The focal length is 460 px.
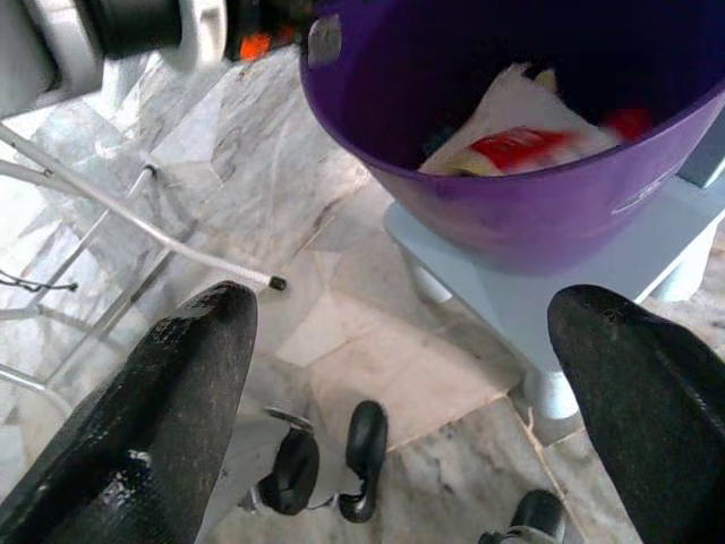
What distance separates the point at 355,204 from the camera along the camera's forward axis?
0.946 meters

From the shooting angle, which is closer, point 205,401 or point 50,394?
point 205,401

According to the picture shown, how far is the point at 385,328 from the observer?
832 mm

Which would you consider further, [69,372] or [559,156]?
[69,372]

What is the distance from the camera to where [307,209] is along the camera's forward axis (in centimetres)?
98.6

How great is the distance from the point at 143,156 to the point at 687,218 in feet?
4.025

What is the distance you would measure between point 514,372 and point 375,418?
9.26 inches

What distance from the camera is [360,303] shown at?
867 mm

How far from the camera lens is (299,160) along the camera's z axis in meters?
1.035

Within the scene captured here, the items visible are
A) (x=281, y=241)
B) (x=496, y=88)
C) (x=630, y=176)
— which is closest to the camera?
(x=630, y=176)

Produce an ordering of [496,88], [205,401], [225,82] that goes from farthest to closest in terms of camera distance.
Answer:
[225,82]
[496,88]
[205,401]

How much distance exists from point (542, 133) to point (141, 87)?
1.292 meters

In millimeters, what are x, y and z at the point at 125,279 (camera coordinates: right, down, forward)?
(-577, 21, 1120)

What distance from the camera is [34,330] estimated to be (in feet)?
3.887

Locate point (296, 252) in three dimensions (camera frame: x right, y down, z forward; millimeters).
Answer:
(-137, -38, 960)

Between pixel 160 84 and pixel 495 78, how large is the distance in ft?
3.791

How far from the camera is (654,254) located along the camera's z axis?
1.571 ft

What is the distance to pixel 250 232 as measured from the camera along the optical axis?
1020 mm

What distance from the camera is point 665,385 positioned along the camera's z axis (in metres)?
0.066

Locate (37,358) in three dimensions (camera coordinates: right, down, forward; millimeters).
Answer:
(-805, 218, 1142)

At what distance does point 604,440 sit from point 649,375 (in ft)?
0.067

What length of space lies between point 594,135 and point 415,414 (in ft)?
1.677
